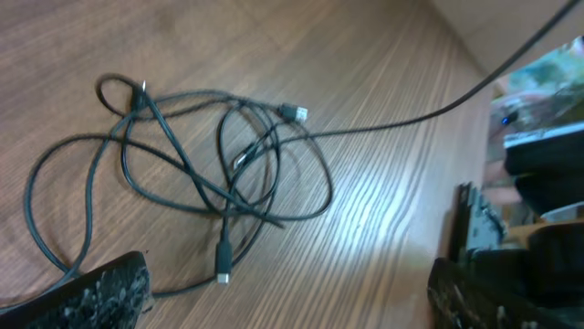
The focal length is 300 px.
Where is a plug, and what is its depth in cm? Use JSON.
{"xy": [295, 113], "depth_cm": 33.6}
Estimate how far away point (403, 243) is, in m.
0.374
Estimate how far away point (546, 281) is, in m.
0.300
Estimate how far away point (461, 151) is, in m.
0.529
